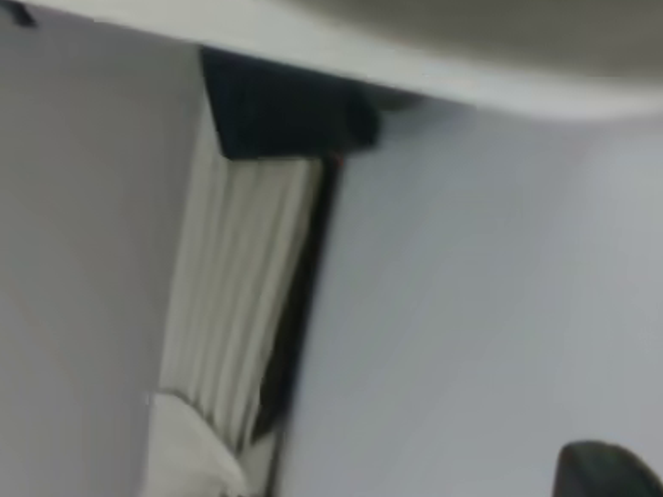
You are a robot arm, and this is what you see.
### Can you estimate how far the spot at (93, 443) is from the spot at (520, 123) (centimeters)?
81 cm.

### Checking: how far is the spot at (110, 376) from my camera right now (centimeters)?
133 cm.

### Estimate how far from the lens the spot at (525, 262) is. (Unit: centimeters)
69 cm.

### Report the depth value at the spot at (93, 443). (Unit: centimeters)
132 cm.

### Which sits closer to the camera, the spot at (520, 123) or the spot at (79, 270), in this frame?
The spot at (520, 123).

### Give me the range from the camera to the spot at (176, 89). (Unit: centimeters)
135 cm.

